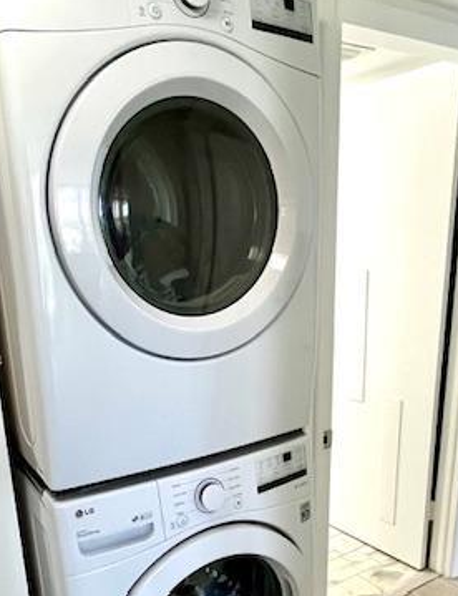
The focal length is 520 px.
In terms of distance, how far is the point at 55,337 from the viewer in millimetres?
884

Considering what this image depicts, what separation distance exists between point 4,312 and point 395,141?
166cm

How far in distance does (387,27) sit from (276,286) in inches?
37.1

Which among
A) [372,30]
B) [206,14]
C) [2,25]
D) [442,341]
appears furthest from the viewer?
[442,341]

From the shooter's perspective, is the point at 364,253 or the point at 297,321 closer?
the point at 297,321

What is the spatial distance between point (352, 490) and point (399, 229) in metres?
1.22

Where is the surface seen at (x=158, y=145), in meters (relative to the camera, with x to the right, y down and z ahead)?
(-0.13, -0.28, 1.03)

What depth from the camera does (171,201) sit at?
1.06 metres

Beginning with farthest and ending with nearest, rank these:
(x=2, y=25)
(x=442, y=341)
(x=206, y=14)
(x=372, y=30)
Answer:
(x=442, y=341) → (x=372, y=30) → (x=206, y=14) → (x=2, y=25)

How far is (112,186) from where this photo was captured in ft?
3.16

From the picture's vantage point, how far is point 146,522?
0.99m

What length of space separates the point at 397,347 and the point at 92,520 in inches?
61.6

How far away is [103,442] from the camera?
943 millimetres

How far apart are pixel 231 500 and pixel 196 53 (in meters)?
0.87

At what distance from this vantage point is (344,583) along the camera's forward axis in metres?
2.07

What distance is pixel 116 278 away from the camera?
0.93m

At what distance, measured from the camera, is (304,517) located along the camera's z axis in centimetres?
122

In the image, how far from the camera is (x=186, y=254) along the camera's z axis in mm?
1070

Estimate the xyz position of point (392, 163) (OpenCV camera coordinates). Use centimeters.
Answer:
(64, -51, 214)

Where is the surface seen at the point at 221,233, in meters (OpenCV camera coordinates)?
(-0.02, -0.13, 1.10)

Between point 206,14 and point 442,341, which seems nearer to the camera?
point 206,14

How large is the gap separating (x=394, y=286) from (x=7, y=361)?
1.58 metres

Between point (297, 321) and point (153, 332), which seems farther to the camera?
point (297, 321)
